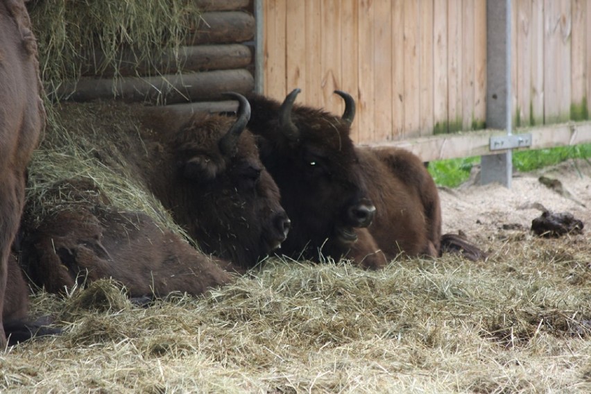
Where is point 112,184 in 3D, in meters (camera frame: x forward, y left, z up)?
(12.01, 1.16, 0.08)

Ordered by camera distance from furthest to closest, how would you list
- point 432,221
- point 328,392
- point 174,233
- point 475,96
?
point 475,96
point 432,221
point 174,233
point 328,392

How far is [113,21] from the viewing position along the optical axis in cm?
1352

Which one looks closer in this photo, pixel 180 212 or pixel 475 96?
pixel 180 212

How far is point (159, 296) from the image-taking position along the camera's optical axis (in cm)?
1085

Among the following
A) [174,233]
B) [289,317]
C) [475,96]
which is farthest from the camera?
[475,96]

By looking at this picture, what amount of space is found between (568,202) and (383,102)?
10.3 ft

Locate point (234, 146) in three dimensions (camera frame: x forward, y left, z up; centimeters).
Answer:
(1348, 43, 36)

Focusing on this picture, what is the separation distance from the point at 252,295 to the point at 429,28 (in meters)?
10.4

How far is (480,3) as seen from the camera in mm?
22484

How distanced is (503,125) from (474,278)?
10.2 meters

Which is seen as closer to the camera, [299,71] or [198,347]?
[198,347]

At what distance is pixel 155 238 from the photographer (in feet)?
37.1

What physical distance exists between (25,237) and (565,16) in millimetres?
15767

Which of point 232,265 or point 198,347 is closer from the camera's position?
point 198,347

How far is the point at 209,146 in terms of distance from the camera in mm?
13352

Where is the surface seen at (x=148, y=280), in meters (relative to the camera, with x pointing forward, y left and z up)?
(10.87, 0.84, -0.48)

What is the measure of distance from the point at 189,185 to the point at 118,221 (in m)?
2.24

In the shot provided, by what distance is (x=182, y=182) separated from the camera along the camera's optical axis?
13.3 metres

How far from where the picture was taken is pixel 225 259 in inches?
525

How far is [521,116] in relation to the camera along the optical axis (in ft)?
78.4

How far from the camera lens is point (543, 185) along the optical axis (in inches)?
912

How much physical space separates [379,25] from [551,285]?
723cm
